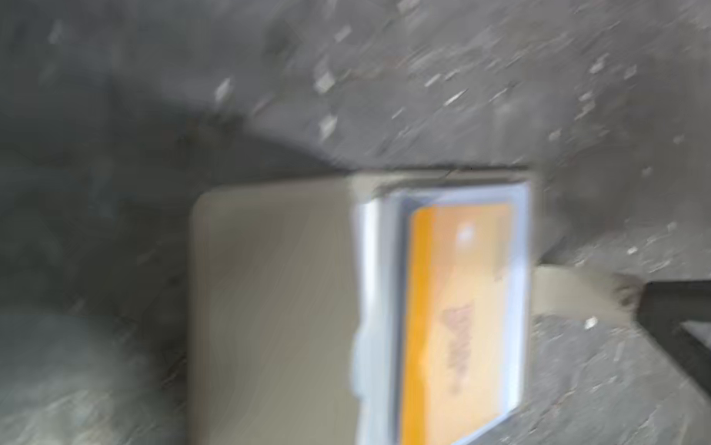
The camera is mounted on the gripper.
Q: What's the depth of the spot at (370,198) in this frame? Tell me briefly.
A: 17.1 cm from the camera.
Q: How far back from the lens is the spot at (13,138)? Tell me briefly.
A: Looks like 12.6 cm.
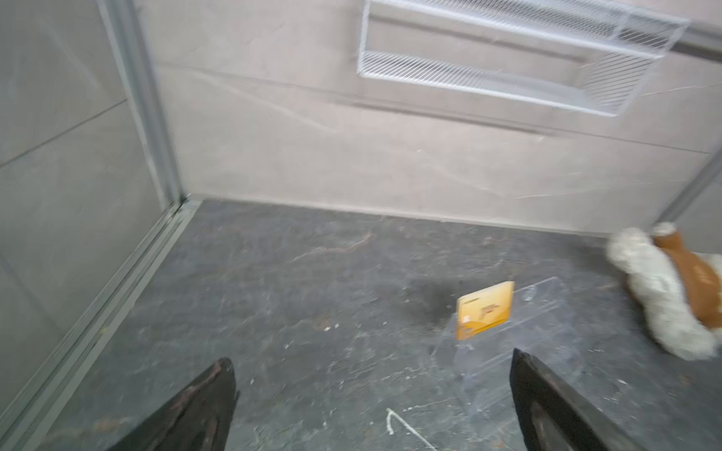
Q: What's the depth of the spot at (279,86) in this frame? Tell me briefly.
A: 51.2 cm from the camera.
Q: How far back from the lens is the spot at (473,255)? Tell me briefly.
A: Looks like 57.8 cm.
